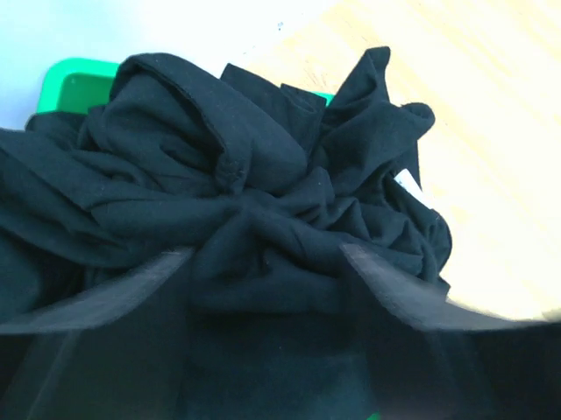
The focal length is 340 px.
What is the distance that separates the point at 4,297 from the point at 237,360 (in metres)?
0.105

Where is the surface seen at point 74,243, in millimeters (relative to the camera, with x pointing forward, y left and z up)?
(147, 90, -12)

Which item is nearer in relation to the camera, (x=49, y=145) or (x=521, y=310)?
(x=49, y=145)

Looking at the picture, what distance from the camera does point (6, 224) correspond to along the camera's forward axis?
0.458 feet

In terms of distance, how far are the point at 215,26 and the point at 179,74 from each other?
193mm

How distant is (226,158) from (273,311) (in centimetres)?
6.4

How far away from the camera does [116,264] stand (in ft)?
0.488

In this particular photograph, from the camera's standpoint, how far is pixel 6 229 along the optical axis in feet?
0.464

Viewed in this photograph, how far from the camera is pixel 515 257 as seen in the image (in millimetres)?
313

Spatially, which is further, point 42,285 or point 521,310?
point 521,310

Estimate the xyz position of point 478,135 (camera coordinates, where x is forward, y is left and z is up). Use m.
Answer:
(0.334, -0.192, 0.079)

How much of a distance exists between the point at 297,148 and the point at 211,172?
0.052 meters

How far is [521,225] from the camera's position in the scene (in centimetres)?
32.2

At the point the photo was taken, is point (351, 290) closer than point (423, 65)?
Yes

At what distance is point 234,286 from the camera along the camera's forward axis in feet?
0.431

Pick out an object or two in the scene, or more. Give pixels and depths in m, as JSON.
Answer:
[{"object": "white label", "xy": [405, 183], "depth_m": 0.223}, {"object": "crumpled black t-shirt", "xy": [264, 167], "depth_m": 0.161}]

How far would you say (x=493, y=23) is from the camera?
36.9 centimetres

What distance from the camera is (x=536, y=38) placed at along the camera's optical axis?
1.230ft
